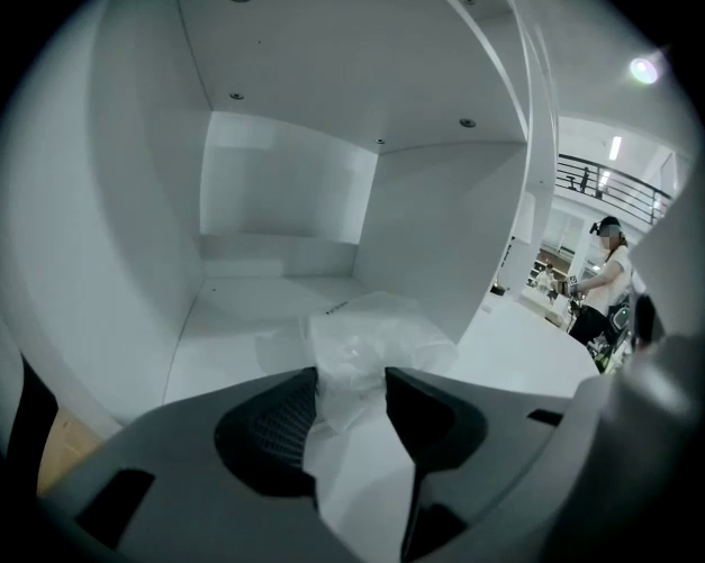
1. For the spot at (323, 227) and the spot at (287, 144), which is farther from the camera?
The spot at (323, 227)
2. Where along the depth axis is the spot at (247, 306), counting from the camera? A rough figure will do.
178 mm
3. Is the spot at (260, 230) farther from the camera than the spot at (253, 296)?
Yes
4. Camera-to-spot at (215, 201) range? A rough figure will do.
194 mm
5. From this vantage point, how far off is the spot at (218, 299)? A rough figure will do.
171 mm
